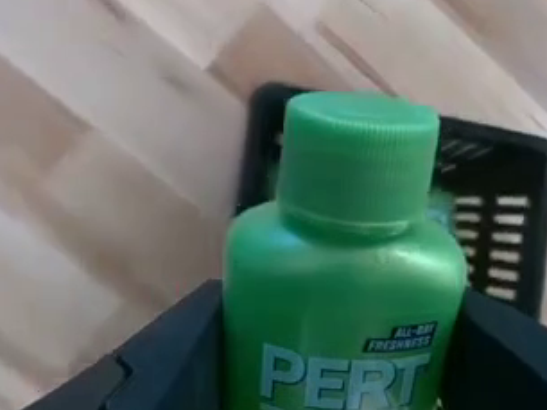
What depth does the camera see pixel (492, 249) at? roughly 22.3 cm
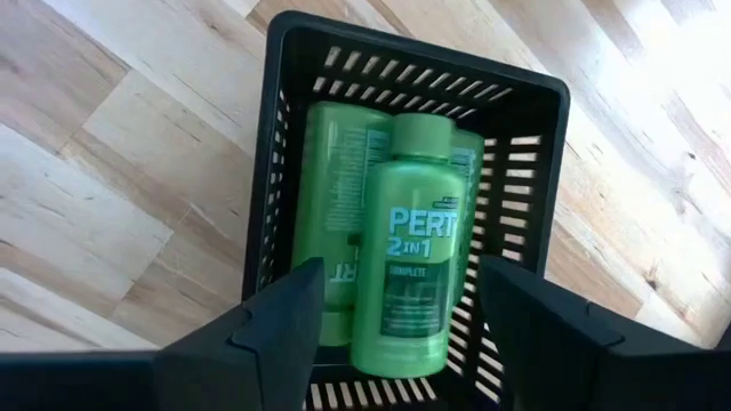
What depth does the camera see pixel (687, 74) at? roughly 24.4 cm
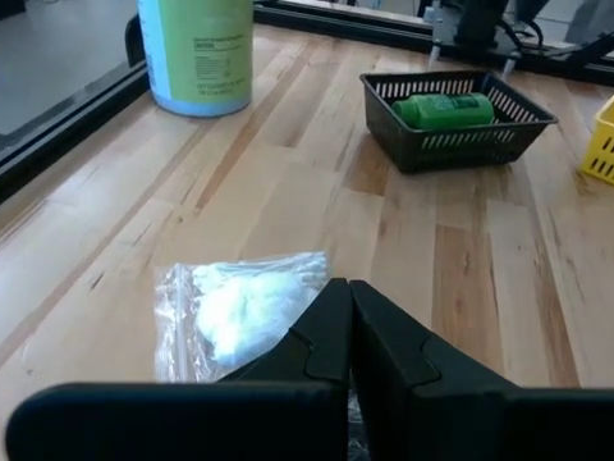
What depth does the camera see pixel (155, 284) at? roughly 26.5 cm
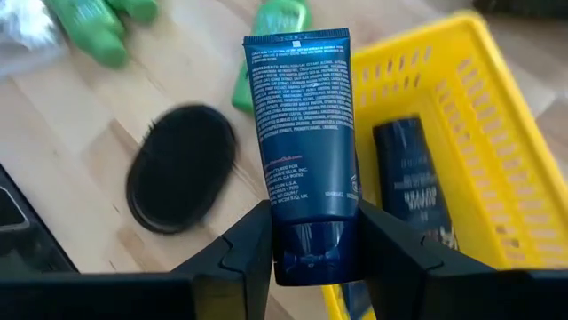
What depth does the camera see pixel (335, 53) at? roughly 9.8 cm
